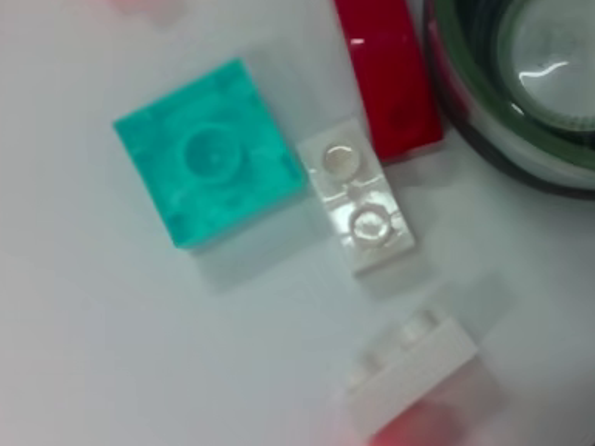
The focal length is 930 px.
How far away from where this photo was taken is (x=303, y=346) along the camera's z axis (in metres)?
0.215

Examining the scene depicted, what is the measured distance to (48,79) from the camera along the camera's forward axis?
226 mm

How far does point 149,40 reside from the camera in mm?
225

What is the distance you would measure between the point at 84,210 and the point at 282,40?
0.061 metres

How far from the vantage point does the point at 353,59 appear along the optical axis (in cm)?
21.6

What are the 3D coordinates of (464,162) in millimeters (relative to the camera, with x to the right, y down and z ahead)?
(39, -14, 216)

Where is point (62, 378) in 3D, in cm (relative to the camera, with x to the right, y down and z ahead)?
(-5.3, 3.5, 21.9)

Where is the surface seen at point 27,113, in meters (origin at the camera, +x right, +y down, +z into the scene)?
(-0.063, -0.026, 0.225)

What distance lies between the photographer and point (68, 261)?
22.1cm

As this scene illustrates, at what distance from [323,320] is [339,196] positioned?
29 millimetres

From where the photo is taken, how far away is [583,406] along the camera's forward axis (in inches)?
8.20

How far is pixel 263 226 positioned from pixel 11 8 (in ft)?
0.262

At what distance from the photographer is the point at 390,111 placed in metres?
0.215

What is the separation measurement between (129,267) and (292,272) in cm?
3.8

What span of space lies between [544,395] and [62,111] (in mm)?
129

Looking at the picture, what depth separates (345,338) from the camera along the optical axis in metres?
0.214

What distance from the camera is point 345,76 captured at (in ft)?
0.725

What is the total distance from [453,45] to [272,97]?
5.8cm
